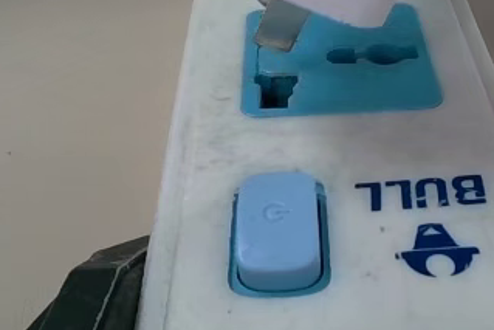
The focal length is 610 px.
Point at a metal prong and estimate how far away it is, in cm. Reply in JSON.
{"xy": [282, 36], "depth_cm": 10.2}
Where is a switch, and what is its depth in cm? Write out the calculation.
Location: (279, 239)
Opposite edges: (234, 235), (319, 229)
Size in the image = √((319 - 234)² + (235 - 229)²) = 85 px
Actual size ≈ 1.1 cm
Distance = focal length × actual size / size in the image = 610 × 1.1 / 85 = 7.9 cm
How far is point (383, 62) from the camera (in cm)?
10.9
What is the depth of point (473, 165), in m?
0.086
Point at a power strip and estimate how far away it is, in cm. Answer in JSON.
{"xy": [451, 319], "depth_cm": 7.0}
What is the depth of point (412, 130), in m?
0.092
